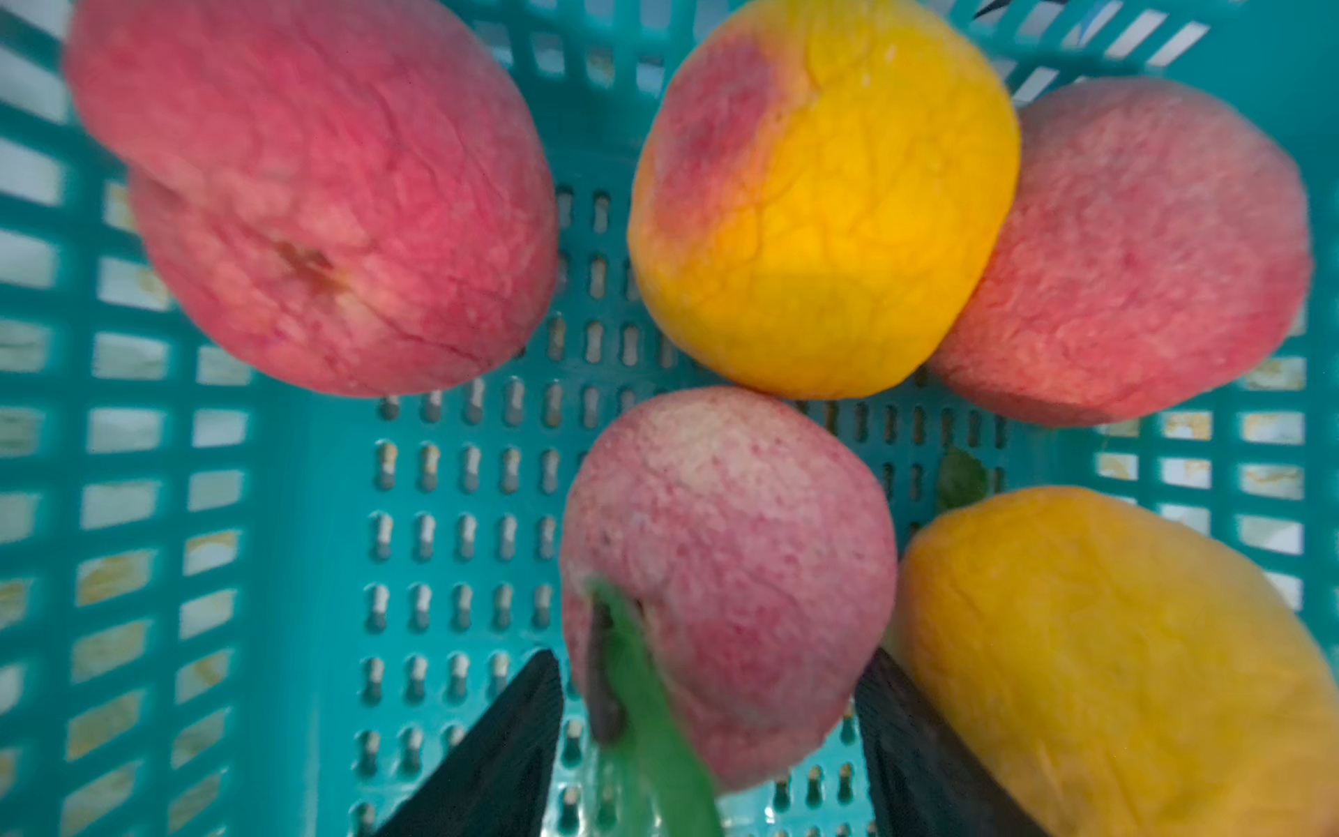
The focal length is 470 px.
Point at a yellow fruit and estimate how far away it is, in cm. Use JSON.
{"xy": [830, 164], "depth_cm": 6.7}
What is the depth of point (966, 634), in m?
0.09
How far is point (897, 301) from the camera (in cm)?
7.5
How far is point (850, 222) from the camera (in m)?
0.07
